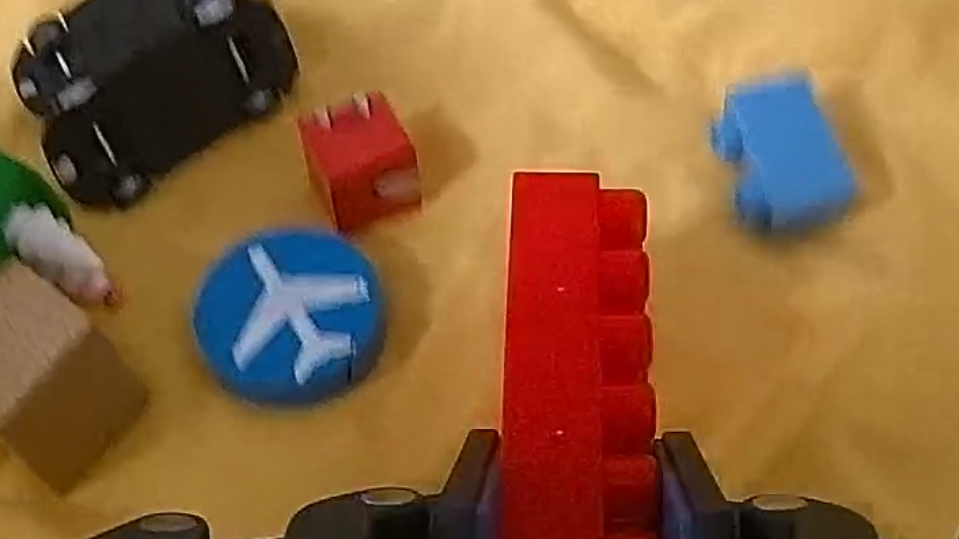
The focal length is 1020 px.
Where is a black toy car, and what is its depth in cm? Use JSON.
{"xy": [158, 82], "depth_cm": 22.0}
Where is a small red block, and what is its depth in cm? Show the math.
Location: (362, 156)
Endpoints: (337, 105), (386, 219)
Apparent size = sqrt((386 - 337)^2 + (219 - 105)^2) = 124 px
Physical size ≈ 2.7 cm
Depth = focal length * physical size / apparent size = 1020 * 2.7 / 124 = 22.2 cm
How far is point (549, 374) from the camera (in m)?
0.132
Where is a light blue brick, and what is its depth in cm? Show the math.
Location: (789, 150)
Endpoints: (756, 79), (809, 235)
Apparent size = sqrt((809 - 756)^2 + (235 - 79)^2) = 165 px
Physical size ≈ 3.6 cm
Depth = focal length * physical size / apparent size = 1020 * 3.6 / 165 = 22.3 cm
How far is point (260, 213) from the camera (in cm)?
21.8
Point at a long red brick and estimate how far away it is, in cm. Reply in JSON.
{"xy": [572, 368], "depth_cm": 13.3}
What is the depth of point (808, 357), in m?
0.194
